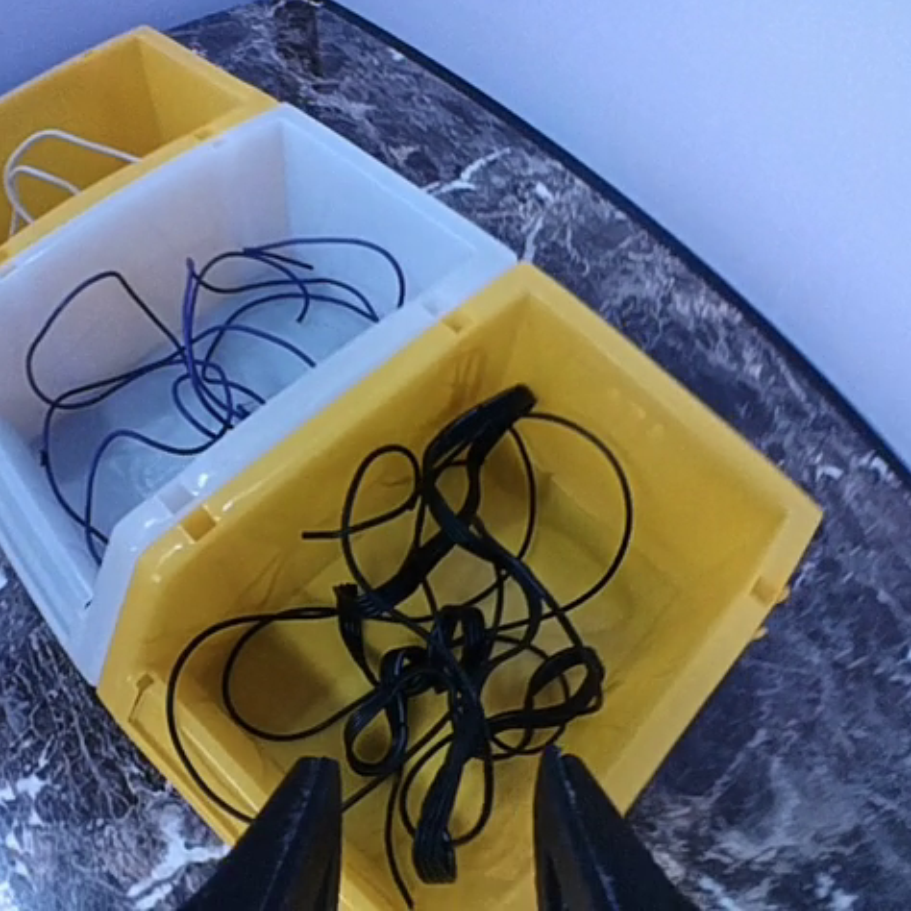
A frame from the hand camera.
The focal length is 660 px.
- Gripper needs to face the end yellow bin seen at (129, 75). What's the shift across and up/down? Report lengths in inches.
- About 6.1 inches left and 5.6 inches up.
- From this vantage point, how far off is the end yellow bin seen at (129, 75)? Report lengths in inches.
- It's roughly 10.6 inches from the lens.
- Where do I need to move, side to side and up and down, to be pointing at the white bin seen at (329, 162)? Report lengths in inches.
- Jog 1.6 inches left and 3.4 inches up.
- Give me the range from the camera to the white bin seen at (329, 162). Report lengths in inches.
- The depth is 8.7 inches.
